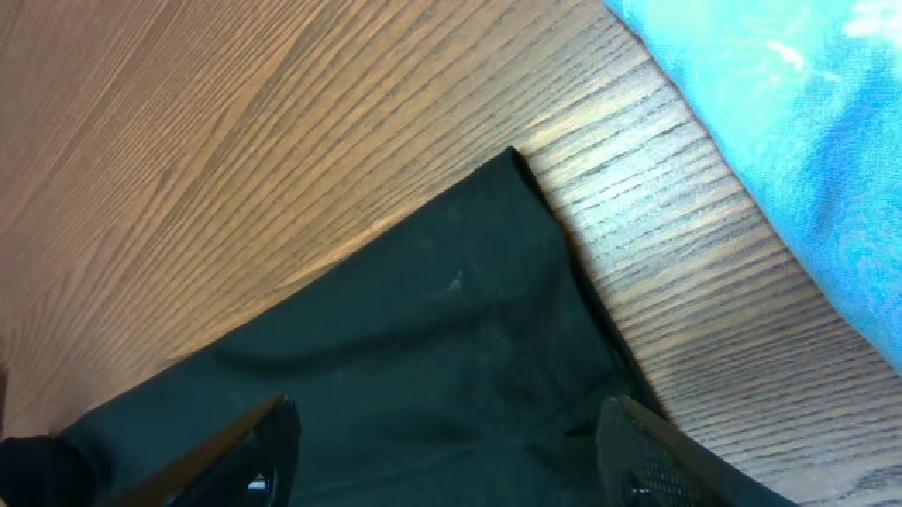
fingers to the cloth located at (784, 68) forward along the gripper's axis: 0.08 metres
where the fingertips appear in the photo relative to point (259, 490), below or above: Above
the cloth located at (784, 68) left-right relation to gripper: Right
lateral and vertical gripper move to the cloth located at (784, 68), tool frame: Right: 0.10 metres; up: 0.06 metres
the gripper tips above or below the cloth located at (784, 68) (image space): Below
